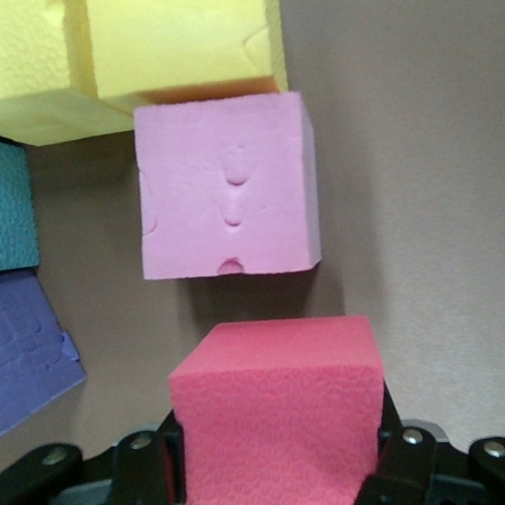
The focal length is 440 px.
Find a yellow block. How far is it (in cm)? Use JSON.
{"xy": [185, 29], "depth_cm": 15.1}
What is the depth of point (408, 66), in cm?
20.7
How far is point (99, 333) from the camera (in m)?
0.218
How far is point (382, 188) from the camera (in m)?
0.209
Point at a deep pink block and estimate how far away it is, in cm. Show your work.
Location: (276, 399)
Endpoints: (174, 410), (381, 410)
Span in the image = 381 - 174 = 207 px
Physical span ≈ 5.5 cm
Distance from the camera = focal length · physical span / span in the image = 440 · 5.5 / 207 = 11.7 cm
